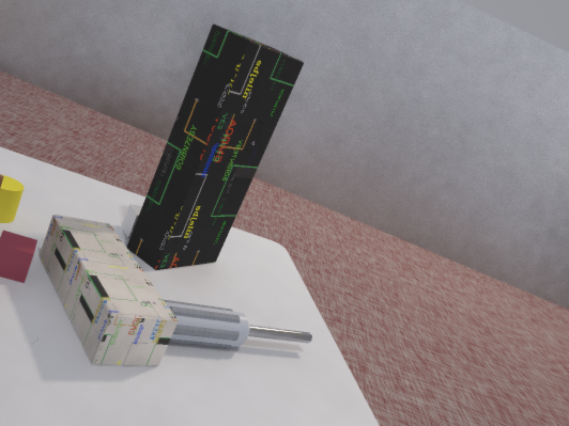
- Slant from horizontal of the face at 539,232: 90 deg
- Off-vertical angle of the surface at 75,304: 0 deg
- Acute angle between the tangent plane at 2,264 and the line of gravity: 0 deg
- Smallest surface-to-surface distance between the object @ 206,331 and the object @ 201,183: 7.6 cm
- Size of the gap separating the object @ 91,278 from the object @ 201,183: 4.6 cm
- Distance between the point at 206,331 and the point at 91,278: 7.9 cm
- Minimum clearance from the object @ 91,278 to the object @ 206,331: 0.6 cm
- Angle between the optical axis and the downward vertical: 76 deg
